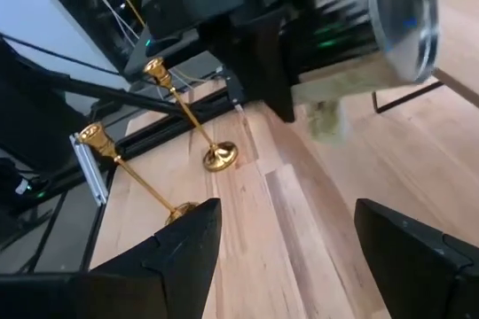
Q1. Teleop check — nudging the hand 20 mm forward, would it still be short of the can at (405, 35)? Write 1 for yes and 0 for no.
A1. 1

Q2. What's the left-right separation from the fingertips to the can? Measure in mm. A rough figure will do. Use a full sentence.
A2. The lateral offset of the can from the gripper fingertips is 59 mm right.

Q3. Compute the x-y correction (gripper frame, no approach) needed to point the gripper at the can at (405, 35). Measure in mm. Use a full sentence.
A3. The in-plane displacement from the gripper axis to the can at (405, 35) amounts to 59 mm right and 63 mm up.

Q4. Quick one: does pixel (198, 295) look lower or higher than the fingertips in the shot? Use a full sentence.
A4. In the shot, pixel (198, 295) appears lower than the fingertips.

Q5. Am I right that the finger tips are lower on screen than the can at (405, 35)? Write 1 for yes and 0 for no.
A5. 1.

